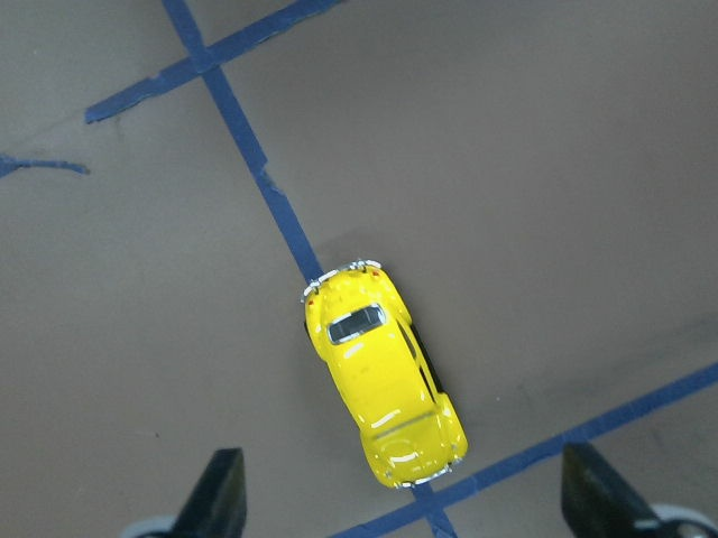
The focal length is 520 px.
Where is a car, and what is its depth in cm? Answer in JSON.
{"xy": [362, 333], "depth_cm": 22.9}
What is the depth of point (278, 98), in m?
0.25
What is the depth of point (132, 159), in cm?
25.2
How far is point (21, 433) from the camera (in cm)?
27.0
